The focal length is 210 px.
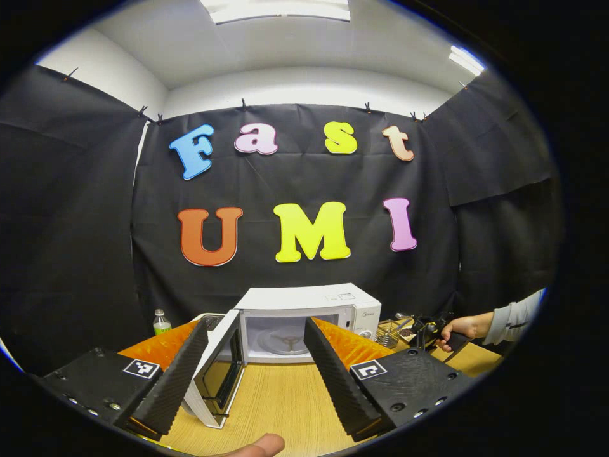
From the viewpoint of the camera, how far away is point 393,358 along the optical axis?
0.235 ft

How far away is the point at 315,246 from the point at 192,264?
21.79 inches

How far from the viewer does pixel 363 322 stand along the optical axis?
0.46m

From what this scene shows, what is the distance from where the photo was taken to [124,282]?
0.61 metres

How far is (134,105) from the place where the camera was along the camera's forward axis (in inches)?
26.04

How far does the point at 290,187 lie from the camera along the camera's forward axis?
0.92 metres

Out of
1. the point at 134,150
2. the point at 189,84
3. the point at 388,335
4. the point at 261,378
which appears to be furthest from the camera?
the point at 189,84

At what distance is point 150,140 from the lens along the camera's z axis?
2.661 ft

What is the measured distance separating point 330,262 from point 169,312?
80.1 cm

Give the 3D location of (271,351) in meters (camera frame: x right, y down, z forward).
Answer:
(-0.081, 0.436, 0.517)

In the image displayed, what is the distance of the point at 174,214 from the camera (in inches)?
31.42

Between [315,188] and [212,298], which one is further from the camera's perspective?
[315,188]

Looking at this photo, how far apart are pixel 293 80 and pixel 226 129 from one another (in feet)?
2.47

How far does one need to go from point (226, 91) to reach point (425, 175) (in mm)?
1401

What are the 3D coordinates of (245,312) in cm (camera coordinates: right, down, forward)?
(-13.8, 24.0, 45.2)

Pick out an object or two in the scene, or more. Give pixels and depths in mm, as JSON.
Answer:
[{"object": "microwave", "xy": [303, 311], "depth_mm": 477}]

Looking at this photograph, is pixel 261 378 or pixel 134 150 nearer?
pixel 261 378

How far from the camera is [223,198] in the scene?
34.25 inches
